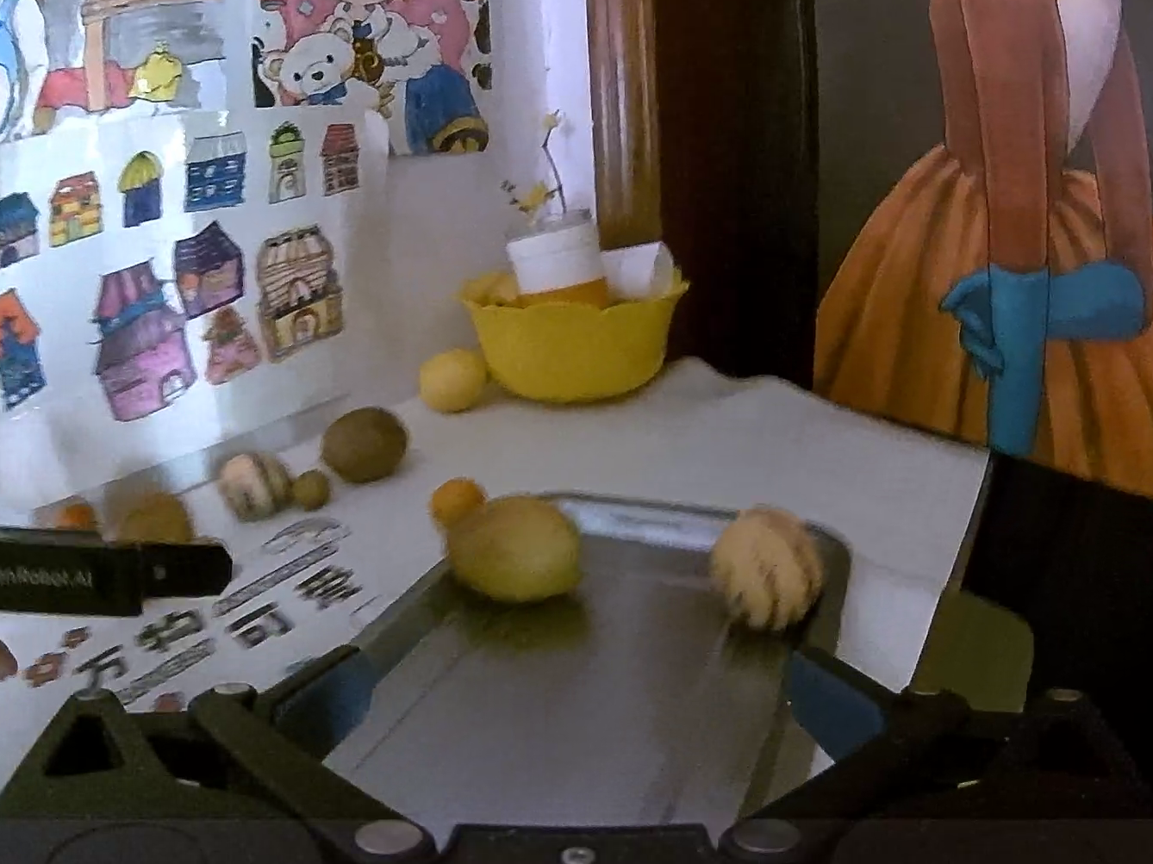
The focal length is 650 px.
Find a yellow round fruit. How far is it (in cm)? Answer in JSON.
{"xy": [453, 377], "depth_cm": 55.9}
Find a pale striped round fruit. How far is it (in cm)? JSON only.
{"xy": [768, 567], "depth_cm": 27.1}
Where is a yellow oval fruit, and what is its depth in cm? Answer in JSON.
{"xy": [516, 548], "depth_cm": 30.6}
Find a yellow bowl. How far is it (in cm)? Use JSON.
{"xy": [572, 343], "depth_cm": 52.1}
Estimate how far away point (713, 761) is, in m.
0.229
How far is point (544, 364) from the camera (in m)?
0.540
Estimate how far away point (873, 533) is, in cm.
37.3
